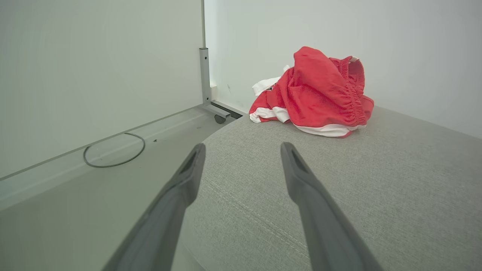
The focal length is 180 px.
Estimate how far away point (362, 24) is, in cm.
58.8
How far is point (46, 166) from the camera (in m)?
0.667
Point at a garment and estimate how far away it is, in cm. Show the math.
Position in the image: (315, 99)
Opposite edges: (275, 83), (373, 103)
Apparent span = sqrt((373 - 275)**2 + (103 - 83)**2) = 100 px
Real span ~ 21.1 cm
Distance = focal length * real span / apparent span = 180 * 21.1 / 100 = 38.0 cm
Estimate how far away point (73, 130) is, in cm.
65.1
